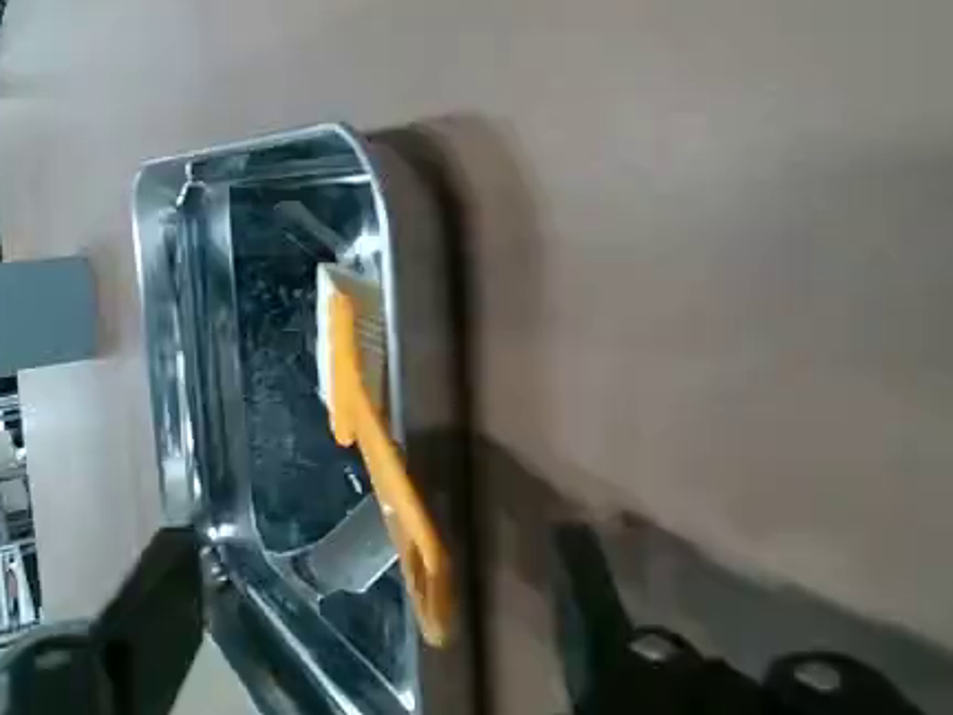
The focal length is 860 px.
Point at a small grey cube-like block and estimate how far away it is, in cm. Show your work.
Pixel: (38, 301)
Endpoints: (33, 261), (43, 365)
Size in the image = √((43 − 33)² + (365 − 261)²) = 104 px
Real size ≈ 8.6 cm
Depth = focal length × real size ÷ size in the image = 860 × 8.6 ÷ 104 = 71.1 cm
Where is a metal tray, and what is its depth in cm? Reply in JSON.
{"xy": [234, 221], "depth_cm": 34.8}
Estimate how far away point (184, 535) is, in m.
0.139
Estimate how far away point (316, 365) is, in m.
0.287
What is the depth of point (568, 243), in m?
0.165
